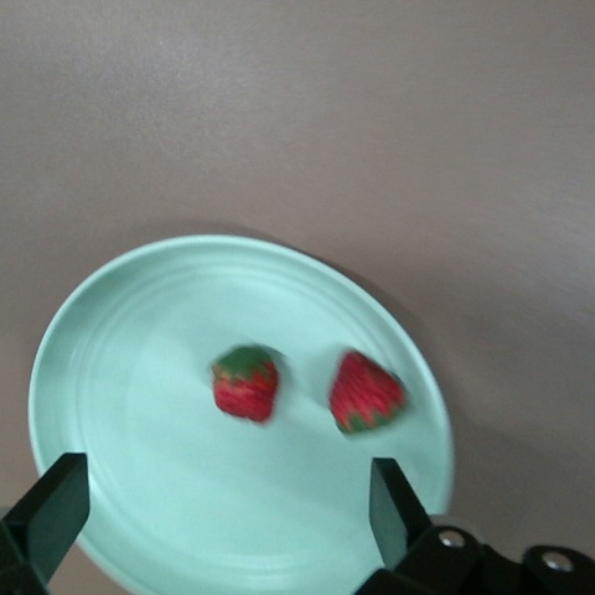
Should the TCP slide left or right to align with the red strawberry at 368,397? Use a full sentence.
Compared with the jaws, the red strawberry at 368,397 is off to the right.
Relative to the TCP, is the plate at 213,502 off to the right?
No
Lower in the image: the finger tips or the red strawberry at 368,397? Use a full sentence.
The finger tips are lower in the image.
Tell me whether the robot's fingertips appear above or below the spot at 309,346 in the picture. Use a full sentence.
In the picture, the robot's fingertips are below the spot at 309,346.
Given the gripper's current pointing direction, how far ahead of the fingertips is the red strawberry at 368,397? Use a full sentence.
Along where the gripper points, the separation between its tips and the red strawberry at 368,397 is 3.6 centimetres.
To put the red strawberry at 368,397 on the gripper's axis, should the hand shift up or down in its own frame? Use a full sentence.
To aim directly at the red strawberry at 368,397, the end effector must shift, in its own frame, up.
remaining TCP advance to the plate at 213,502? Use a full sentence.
Moving straight along its axis, the tool tip reaches the level of the plate at 213,502 after 8.4 centimetres.
